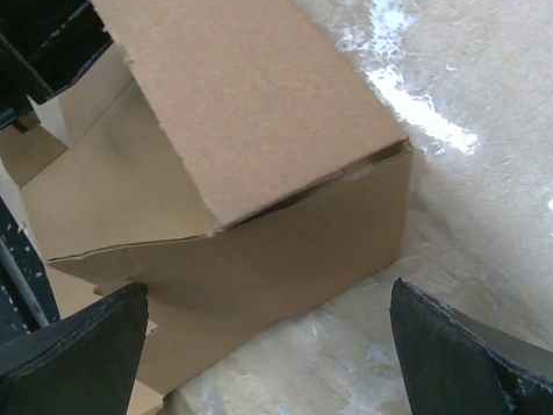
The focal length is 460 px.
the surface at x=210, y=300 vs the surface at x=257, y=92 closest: surface at x=257, y=92
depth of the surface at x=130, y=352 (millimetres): 129
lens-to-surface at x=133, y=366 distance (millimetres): 131
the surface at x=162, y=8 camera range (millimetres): 129
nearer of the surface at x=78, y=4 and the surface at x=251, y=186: surface at x=251, y=186
